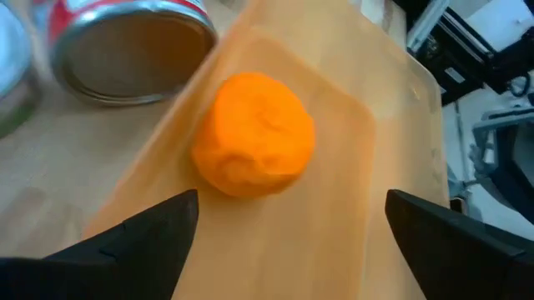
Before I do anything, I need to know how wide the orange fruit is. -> Approx. 2.4 inches
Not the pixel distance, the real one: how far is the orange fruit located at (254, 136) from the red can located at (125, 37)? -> Approx. 2.9 inches
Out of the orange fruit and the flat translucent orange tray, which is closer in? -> The orange fruit
